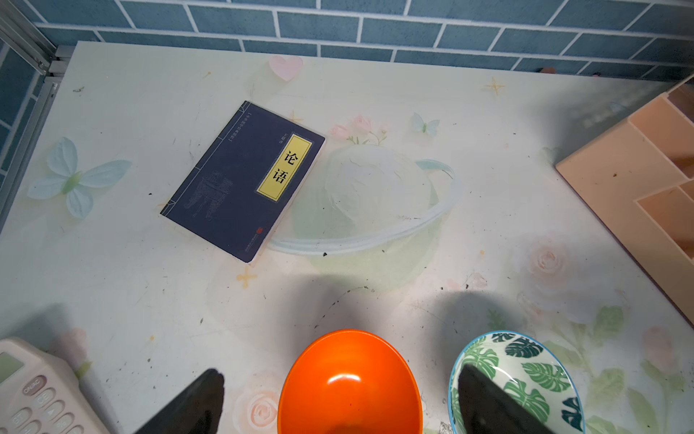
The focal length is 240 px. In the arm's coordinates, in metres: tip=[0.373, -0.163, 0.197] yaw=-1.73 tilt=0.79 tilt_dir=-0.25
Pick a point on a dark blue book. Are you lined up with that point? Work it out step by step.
Dark blue book: pixel (244, 180)
Where the gripper would land if it went straight down: (327, 338)
Gap right in the image ≈ -0.104 m
Gap up in the image ≈ 0.169 m
Image right, in the arm's axes = (cos(yaw), sin(yaw)) = (cos(-1.73), sin(-1.73)) = (-0.159, -0.987)
Image up, in the arm's axes = (-sin(yaw), cos(yaw)) = (0.987, -0.159)
Move = gap right * image right + gap up * image up = -0.104 * (-0.159, -0.987) + 0.169 * (0.987, -0.159) = (0.183, 0.076) m
Goal = tip + move = (0.373, -0.163) + (0.183, 0.076) = (0.556, -0.087) m
Length of the move = sqrt(0.183^2 + 0.076^2) = 0.198 m
Lined up (within 0.02 m)? 0.198 >= 0.02, so no
